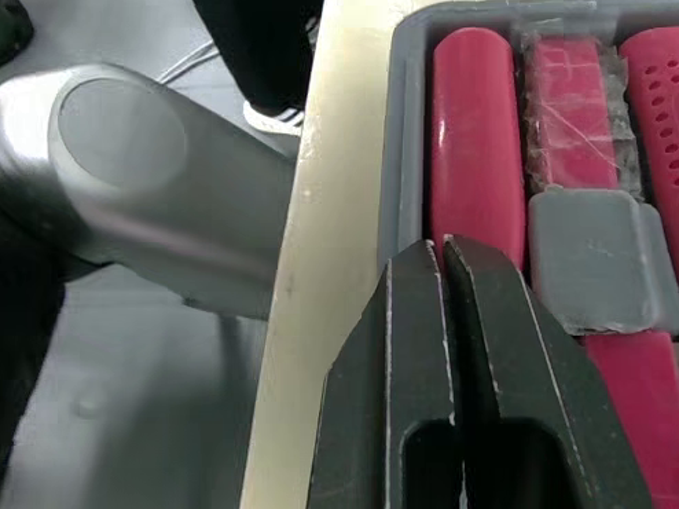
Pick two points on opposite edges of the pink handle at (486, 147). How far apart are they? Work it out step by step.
True size ≈ 1.9 cm
Edge pixels: (430, 147), (520, 147)
Apparent size = 520 − 430 = 90 px
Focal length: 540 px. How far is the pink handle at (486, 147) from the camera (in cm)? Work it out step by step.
Depth = focal length × true size / apparent size = 540 × 1.9 / 90 = 11.4 cm
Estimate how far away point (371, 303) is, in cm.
7.4
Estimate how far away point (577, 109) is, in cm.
12.2
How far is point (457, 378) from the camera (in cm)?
6.2
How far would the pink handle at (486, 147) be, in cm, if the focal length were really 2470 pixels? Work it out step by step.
Depth = focal length × true size / apparent size = 2470 × 1.9 / 90 = 52.1 cm
